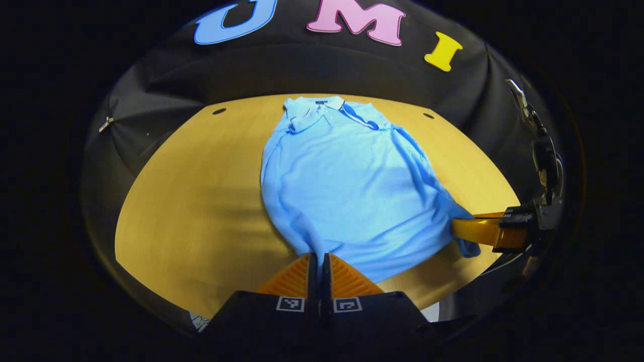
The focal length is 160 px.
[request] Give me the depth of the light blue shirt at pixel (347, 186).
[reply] Depth: 22.2 cm.
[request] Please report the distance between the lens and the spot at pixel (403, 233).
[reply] Around 16.6 cm.
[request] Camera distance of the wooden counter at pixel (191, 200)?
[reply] 18.2 cm from the camera.
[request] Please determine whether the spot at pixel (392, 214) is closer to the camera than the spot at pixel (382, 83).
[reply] yes
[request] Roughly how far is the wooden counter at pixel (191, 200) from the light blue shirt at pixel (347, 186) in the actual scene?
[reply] Roughly 23.7 cm in a straight line.
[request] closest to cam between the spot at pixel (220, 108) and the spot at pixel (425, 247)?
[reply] The spot at pixel (425, 247) is nearer.
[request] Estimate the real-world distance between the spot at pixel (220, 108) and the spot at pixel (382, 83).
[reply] Best guess: 64.1 cm.
